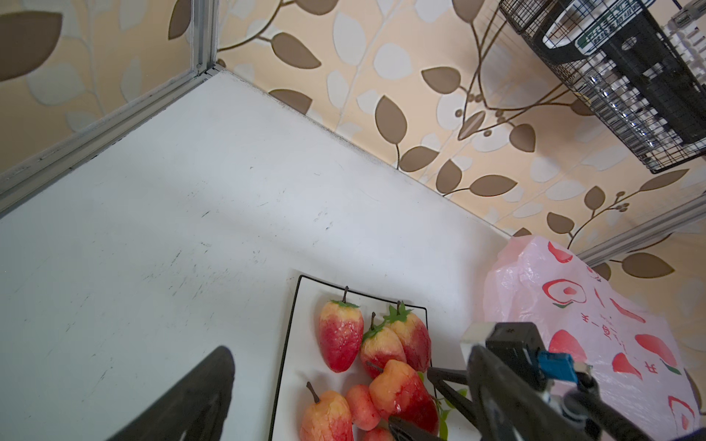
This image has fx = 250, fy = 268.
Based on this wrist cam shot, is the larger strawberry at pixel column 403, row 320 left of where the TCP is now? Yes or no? No
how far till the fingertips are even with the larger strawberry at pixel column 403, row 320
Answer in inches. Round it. 7 inches.
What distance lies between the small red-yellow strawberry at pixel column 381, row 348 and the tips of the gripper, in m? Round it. Something like 0.22 meters.
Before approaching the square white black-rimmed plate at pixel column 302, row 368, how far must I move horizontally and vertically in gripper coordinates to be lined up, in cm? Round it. The alignment correction needed for the square white black-rimmed plate at pixel column 302, row 368 in the end effector's frame is 6 centimeters left and 18 centimeters down.
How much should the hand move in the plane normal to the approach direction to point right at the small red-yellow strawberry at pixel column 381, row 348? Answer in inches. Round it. To center the small red-yellow strawberry at pixel column 381, row 348 on the tool axis, the gripper moves 1 inch right and 7 inches down.
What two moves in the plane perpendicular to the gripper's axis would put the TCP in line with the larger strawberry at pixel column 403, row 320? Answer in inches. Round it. In the gripper's own frame, pointing the fingers straight at the larger strawberry at pixel column 403, row 320 calls for a shift of 3 inches right and 7 inches down.
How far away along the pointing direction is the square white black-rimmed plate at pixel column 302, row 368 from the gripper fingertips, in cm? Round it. The square white black-rimmed plate at pixel column 302, row 368: 12 centimeters.
